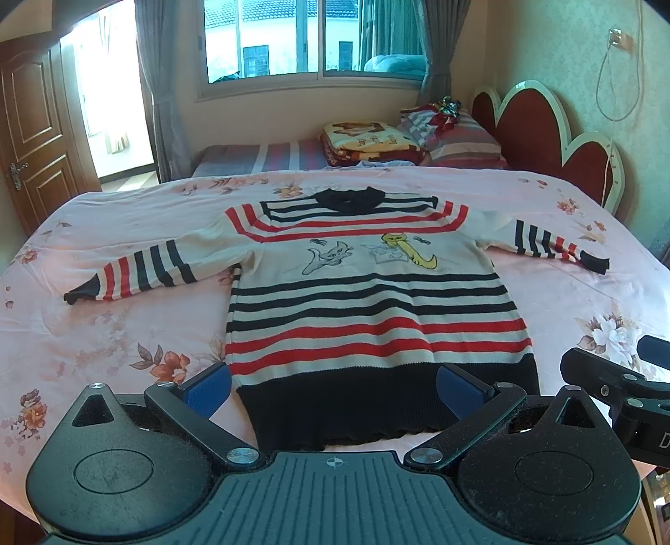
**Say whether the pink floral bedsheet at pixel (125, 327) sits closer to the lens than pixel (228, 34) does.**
Yes.

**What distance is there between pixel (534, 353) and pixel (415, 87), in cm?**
Roughly 217.9 cm.

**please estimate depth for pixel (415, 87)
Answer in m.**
Roughly 1.870 m.

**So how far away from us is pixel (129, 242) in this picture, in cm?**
Roughly 56.8 cm.

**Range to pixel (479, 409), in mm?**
Roughly 80 mm.

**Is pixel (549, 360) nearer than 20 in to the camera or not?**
Yes.

